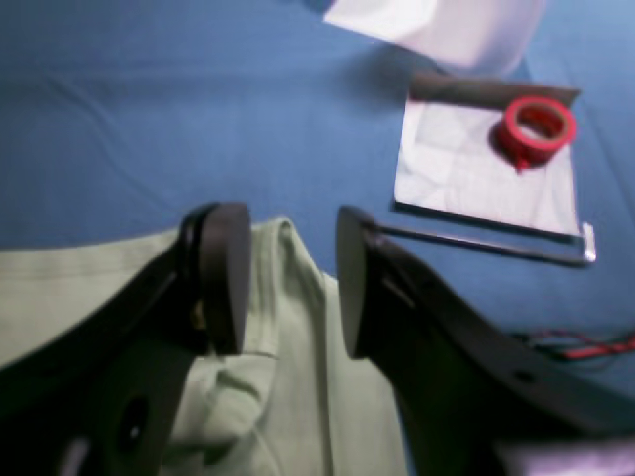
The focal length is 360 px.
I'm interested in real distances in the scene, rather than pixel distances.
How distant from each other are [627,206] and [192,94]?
28.9 centimetres

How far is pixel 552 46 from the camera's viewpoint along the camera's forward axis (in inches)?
10.88

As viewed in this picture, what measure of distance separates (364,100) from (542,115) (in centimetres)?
11.0

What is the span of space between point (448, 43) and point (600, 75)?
4.17 inches

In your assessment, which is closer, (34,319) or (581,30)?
(34,319)

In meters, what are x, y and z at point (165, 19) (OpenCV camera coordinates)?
(-0.119, -0.170, 0.272)

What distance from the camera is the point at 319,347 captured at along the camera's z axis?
19.6 centimetres

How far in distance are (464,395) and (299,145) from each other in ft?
0.662

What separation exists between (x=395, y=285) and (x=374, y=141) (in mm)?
179

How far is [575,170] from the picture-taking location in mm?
241

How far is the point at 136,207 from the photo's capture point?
222 mm

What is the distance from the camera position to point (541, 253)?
0.724 feet

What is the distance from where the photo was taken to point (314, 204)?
0.741ft

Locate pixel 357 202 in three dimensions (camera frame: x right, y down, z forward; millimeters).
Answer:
(24, -22, 227)

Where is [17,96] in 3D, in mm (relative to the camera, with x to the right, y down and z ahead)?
(-218, -103, 245)

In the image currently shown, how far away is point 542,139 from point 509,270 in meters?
0.090

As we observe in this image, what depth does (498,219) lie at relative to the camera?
226mm

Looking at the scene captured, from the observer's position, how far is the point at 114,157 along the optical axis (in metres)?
0.233

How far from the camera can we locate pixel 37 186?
0.224 metres
